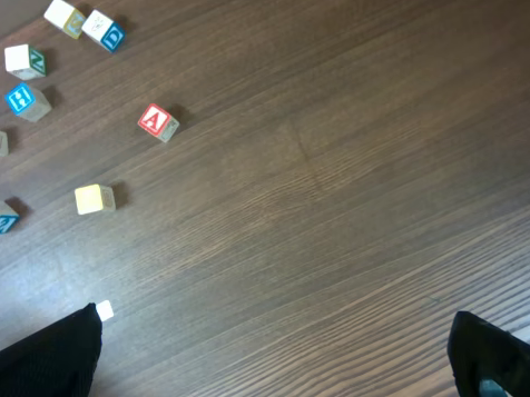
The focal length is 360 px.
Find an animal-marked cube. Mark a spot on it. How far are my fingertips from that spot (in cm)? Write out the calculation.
Where the fingertips would meet: at (274, 328), depth ~ 9.5 cm
Animal-marked cube: at (101, 29), depth ~ 43.3 cm
Forward = object depth - fingertip depth = 43.3 - 9.5 = 33.8 cm
Right of the fingertips ~ -20.9 cm
Down from the fingertips ~ -23.6 cm
Straight-line distance = sqrt(forward**2 + right**2 + down**2) = sqrt(33.8**2 + (-20.9)**2 + (-23.6)**2) = 46.2 cm
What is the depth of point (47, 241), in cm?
44.2
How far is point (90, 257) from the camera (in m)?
0.43
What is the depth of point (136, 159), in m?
0.44
